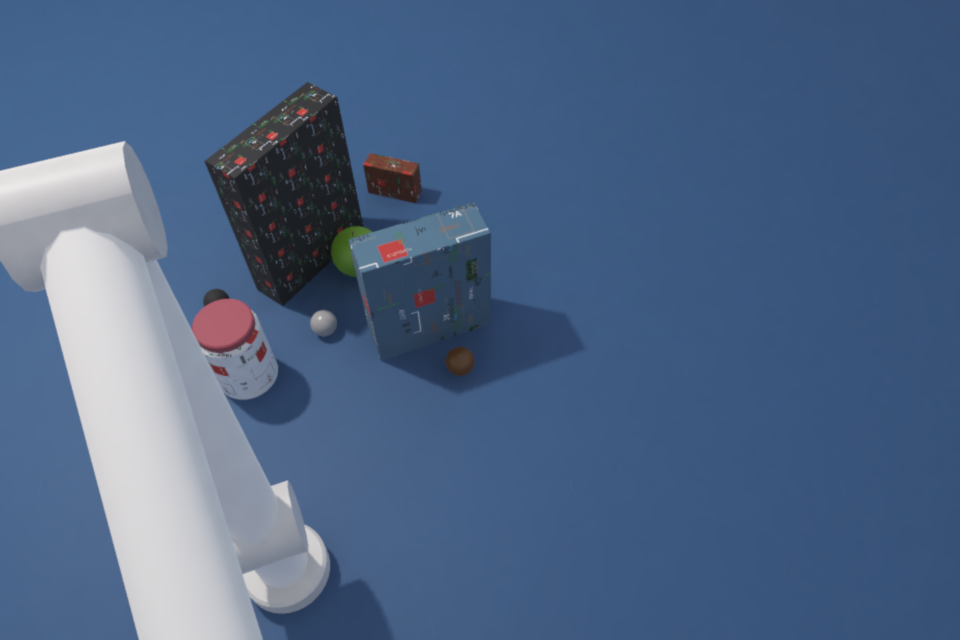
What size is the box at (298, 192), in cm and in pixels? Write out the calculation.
Physical span ~ 20.5 cm
Endpoints: (229, 221), (351, 171)
Span in the image = sqrt((351 - 229)**2 + (221 - 171)**2) = 132 px
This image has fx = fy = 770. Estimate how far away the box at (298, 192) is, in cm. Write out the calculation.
Distance = focal length * physical span / span in the image = 770 * 20.5 / 132 = 119.6 cm
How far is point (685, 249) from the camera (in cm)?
128.2
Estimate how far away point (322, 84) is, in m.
1.537
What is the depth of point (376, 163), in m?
1.310
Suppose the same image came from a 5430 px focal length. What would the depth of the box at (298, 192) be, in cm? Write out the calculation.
Distance = focal length * physical span / span in the image = 5430 * 20.5 / 132 = 843.3 cm
